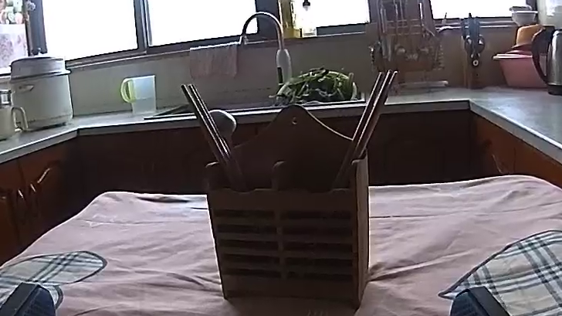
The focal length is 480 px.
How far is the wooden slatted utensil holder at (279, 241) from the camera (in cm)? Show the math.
Actual span ≈ 14.8 cm
Edges: (214, 237), (368, 232)
Apparent span = √((368 − 214)² + (237 − 232)²) = 154 px
Distance from the camera = focal length × actual span ÷ apparent span = 480 × 14.8 ÷ 154 = 46.1 cm
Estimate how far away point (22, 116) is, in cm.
173.8
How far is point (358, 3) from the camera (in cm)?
213.5
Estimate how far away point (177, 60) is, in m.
2.181
